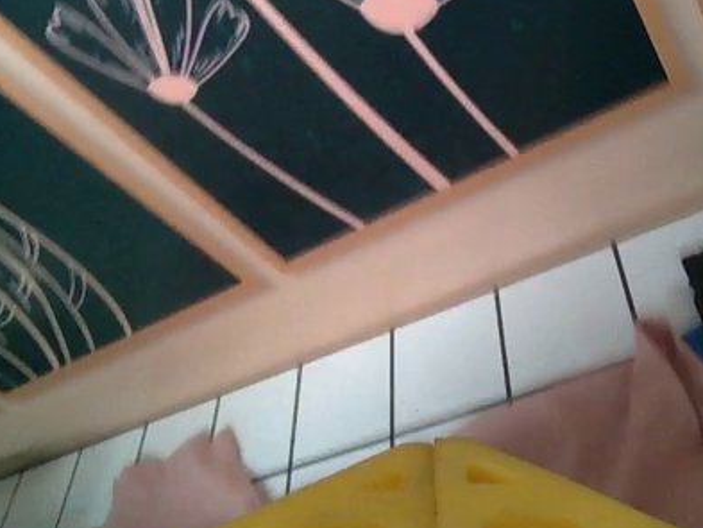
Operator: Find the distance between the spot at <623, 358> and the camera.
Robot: 46.1 cm
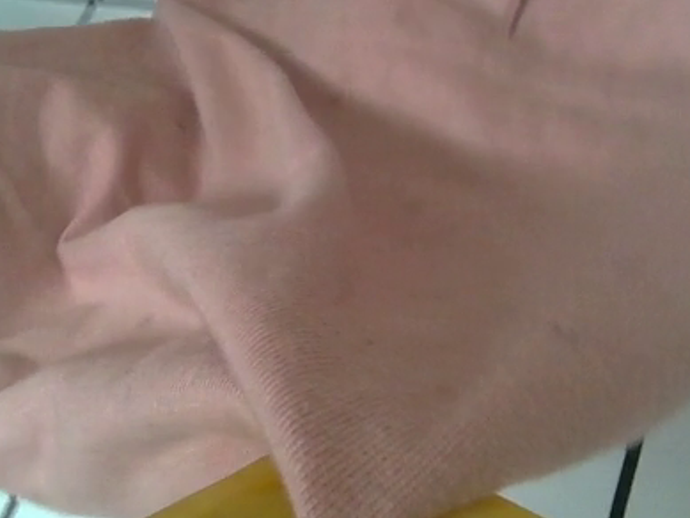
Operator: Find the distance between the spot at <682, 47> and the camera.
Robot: 23.5 cm
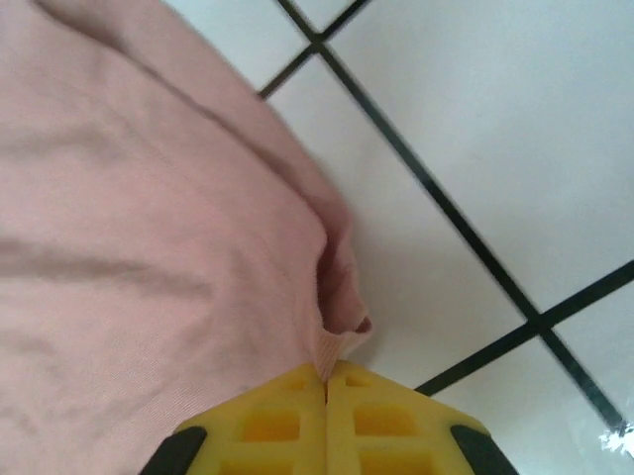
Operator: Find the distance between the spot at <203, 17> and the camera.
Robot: 13.2 cm
